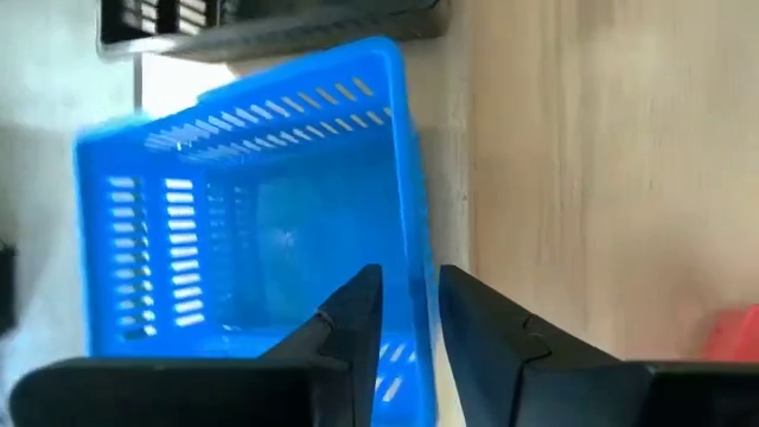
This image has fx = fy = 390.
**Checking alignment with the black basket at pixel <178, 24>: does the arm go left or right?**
Left.

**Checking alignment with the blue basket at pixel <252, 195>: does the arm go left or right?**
Left.

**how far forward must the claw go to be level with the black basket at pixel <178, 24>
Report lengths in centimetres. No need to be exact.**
12 cm.

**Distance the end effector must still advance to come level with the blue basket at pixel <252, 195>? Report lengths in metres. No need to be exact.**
0.12 m.

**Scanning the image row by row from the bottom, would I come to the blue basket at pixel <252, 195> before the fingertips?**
No.

